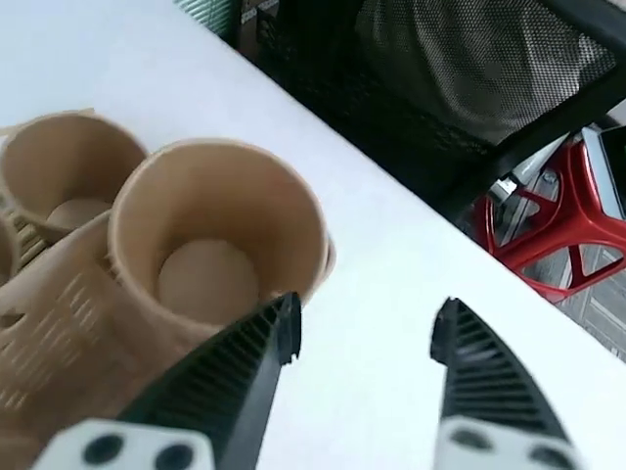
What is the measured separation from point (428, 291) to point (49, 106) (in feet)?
1.18

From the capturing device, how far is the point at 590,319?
4.613 ft

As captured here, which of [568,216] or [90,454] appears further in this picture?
[568,216]

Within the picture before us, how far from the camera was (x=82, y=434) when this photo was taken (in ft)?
0.24

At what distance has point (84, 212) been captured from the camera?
1.042ft

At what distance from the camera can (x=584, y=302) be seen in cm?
142.7

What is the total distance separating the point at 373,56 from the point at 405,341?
35.0 cm

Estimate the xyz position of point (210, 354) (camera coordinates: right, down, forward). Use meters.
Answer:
(-0.022, 0.029, 0.101)

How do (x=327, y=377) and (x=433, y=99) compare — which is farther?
(x=433, y=99)

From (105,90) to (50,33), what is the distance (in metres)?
0.07

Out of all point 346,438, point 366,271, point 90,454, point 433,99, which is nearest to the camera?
point 90,454

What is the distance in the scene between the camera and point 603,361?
0.45 m

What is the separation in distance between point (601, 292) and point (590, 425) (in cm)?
126.9

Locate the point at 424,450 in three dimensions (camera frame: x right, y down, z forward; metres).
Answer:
(0.093, 0.176, 0.353)

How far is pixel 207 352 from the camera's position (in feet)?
0.33

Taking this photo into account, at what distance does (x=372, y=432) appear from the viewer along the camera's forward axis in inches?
13.62

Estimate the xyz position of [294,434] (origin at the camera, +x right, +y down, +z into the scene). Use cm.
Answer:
(-0.9, 14.9, 32.2)

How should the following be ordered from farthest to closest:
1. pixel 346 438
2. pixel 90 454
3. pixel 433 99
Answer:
pixel 433 99 → pixel 346 438 → pixel 90 454

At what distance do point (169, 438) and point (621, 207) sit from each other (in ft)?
3.48

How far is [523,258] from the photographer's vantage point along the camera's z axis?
1117 mm

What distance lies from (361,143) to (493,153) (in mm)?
182

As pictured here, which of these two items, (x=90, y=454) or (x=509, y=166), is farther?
(x=509, y=166)

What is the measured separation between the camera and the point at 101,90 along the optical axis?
379 millimetres
